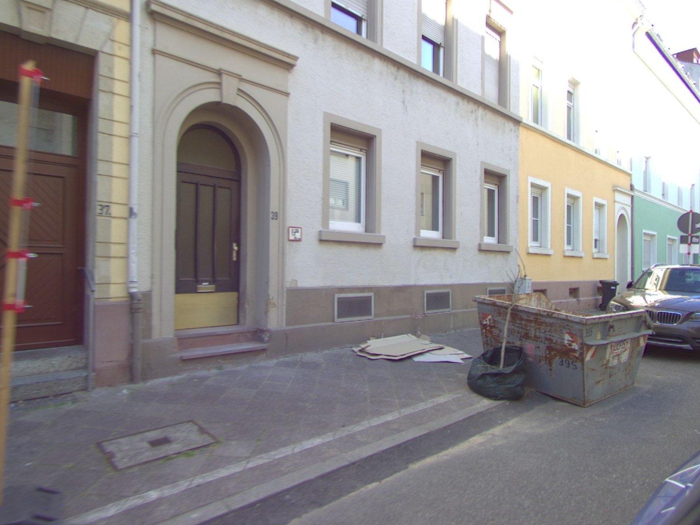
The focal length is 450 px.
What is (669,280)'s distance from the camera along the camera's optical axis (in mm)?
9857

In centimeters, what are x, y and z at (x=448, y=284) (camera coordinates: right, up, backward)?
(196, -43, -905)

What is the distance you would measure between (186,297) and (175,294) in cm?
27

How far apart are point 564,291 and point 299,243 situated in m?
9.43

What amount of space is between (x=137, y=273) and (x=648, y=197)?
20.5 m

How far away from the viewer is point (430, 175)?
9.86 m

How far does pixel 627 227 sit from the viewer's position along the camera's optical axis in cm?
1754

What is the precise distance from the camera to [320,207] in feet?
22.2

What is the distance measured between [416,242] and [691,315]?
4.45m

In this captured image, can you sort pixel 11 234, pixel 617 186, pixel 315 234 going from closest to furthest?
1. pixel 11 234
2. pixel 315 234
3. pixel 617 186

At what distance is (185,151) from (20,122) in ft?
5.98

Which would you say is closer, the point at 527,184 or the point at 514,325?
the point at 514,325

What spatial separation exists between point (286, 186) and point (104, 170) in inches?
94.5

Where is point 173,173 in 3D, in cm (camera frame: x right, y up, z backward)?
(-223, 108, -549)

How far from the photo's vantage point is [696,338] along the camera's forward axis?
292 inches

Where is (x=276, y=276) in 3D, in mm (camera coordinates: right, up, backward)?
(-1037, -195, -6193)

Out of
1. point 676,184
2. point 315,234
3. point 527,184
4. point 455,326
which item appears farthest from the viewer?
point 676,184

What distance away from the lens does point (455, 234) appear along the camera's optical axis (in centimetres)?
931

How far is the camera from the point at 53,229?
489 cm

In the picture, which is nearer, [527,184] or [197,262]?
[197,262]

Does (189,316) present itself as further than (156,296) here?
Yes

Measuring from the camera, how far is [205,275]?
19.8ft

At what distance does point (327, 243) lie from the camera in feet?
22.6
